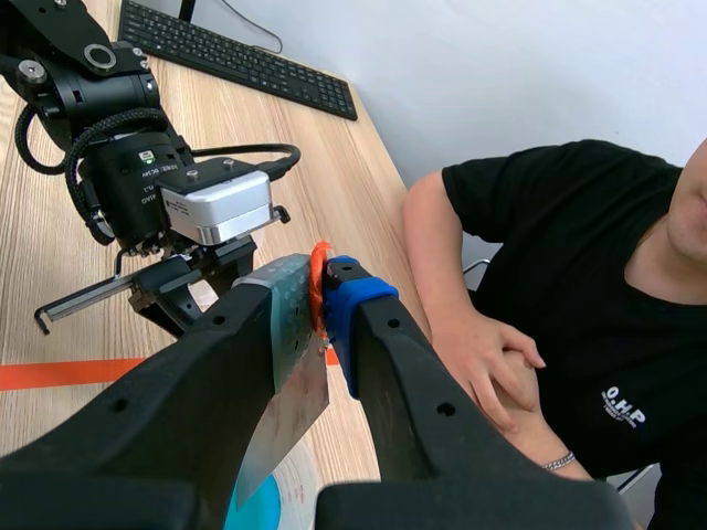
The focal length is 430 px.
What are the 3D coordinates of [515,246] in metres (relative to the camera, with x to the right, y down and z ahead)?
(0.225, -0.023, 0.624)

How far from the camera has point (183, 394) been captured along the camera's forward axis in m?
0.070

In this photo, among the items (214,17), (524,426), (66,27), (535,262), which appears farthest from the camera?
(214,17)

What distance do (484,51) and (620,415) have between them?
0.665 metres

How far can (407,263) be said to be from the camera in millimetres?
644

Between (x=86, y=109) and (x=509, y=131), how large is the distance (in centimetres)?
80.1

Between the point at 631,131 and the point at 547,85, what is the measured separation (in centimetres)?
17.8

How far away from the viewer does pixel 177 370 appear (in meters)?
0.071

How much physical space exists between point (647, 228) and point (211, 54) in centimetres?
69.6

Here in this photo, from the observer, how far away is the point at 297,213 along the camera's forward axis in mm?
593

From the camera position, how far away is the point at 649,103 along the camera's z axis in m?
0.764

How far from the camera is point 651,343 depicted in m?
0.496

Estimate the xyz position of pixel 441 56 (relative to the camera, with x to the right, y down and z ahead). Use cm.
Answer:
(16.1, -40.8, 85.0)

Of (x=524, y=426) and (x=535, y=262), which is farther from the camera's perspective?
(x=535, y=262)

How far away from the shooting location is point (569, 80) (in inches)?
31.15

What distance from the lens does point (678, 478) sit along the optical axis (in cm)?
47.1

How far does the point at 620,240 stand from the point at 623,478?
513 mm

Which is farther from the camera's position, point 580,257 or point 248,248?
point 580,257

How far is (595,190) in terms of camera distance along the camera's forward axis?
1.857ft

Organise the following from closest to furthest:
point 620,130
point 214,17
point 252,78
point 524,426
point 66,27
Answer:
point 66,27 → point 524,426 → point 252,78 → point 620,130 → point 214,17

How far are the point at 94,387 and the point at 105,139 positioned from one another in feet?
0.654

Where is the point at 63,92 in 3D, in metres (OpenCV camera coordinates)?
(-0.167, -0.096, 0.240)
